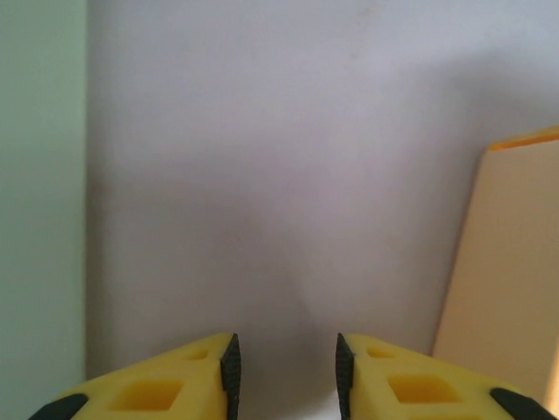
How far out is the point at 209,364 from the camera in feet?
0.24

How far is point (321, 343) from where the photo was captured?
10.0 cm

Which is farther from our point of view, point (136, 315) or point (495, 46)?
point (495, 46)

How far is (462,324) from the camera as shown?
97 millimetres

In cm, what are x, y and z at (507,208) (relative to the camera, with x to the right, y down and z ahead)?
(5.7, 0.0, 9.2)

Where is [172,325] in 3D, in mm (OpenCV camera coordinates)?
(-26, 28, 91)

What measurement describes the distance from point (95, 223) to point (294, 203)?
4.8cm

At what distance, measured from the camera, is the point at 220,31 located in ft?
0.30

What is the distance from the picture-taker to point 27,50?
0.268 feet

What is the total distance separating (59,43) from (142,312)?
6.4 cm

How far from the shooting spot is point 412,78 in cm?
10.3

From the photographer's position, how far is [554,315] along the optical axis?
0.239ft

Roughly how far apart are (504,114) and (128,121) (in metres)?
0.10

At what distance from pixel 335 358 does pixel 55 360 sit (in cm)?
6.8

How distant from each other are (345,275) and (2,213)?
0.08 m

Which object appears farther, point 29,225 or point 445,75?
point 445,75

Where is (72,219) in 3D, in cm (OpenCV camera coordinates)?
(-4.7, 0.2, 8.5)

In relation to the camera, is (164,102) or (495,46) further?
(495,46)

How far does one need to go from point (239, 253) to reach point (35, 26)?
6.8 cm

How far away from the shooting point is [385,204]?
10.3 cm

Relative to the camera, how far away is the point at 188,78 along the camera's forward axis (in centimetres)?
9.0
